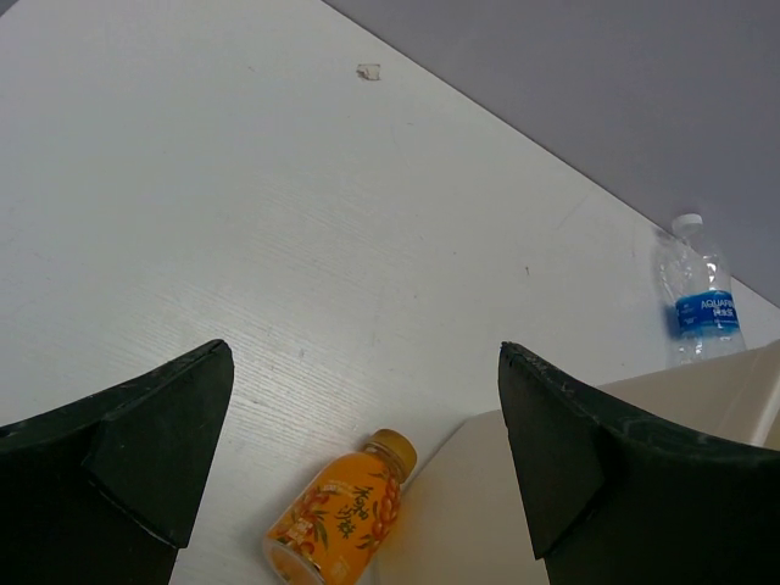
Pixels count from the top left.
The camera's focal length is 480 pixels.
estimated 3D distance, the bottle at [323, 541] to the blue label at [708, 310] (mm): 488
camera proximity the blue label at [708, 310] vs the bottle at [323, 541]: bottle
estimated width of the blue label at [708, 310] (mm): 38
